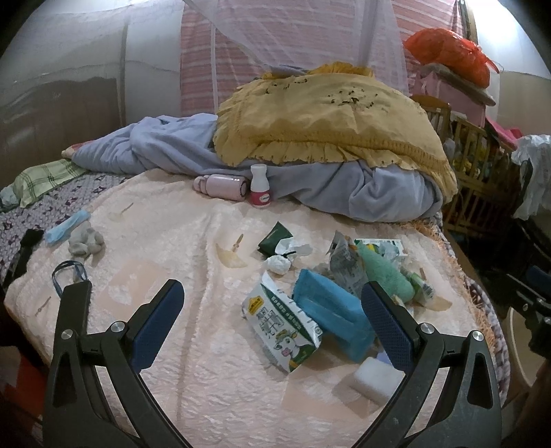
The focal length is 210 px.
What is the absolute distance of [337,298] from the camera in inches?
8.89

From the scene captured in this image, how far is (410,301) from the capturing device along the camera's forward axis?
26.5cm

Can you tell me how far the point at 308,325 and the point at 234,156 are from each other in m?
0.461

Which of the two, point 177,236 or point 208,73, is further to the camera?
point 208,73

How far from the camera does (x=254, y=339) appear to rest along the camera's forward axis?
250 mm

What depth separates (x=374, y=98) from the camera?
1.440 ft

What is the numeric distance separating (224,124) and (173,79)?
1370mm

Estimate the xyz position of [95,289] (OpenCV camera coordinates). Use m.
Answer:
(-0.321, 0.117, 0.271)

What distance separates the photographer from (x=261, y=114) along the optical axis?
0.487 metres

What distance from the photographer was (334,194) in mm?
467

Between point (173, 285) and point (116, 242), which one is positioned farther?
point (116, 242)

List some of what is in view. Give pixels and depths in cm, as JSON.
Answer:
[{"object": "blue blanket", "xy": [172, 152], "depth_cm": 61.6}, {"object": "white bottle", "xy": [260, 186], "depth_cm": 52.6}, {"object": "white foam block", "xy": [374, 379], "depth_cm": 17.3}, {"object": "milk-powder pouch", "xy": [281, 324], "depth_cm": 22.9}, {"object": "foil wrapper", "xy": [344, 265], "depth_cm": 26.1}, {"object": "blue packet", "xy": [331, 310], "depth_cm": 22.6}]

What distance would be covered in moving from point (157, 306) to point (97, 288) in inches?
13.45

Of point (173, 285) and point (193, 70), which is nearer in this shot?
point (173, 285)

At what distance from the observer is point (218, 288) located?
0.316 m

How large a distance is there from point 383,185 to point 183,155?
576 mm

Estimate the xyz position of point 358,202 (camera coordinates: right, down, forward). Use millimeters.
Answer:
(180, -48, 419)

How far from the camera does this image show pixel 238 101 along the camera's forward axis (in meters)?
0.528
